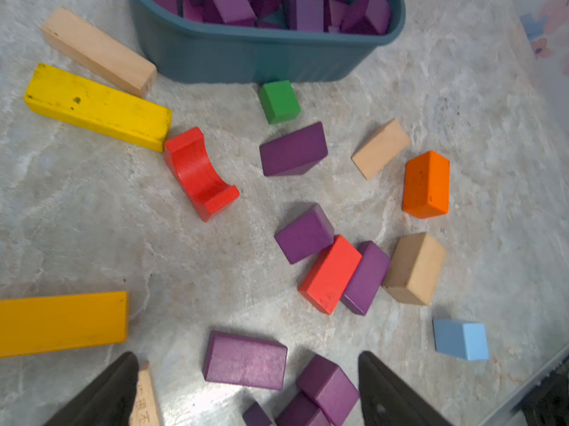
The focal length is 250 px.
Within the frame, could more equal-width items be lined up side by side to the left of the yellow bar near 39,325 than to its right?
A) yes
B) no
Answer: B)
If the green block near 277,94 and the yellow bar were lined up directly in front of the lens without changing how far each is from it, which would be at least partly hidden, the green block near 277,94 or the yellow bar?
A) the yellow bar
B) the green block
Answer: B)
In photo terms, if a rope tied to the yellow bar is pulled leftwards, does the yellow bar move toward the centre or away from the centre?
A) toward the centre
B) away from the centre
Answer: B)
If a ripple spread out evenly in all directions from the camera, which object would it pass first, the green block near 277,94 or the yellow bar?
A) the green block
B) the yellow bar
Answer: B)
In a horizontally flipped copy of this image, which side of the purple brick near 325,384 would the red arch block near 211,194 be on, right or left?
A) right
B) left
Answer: A)
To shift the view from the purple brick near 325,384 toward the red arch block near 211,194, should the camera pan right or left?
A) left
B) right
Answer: A)
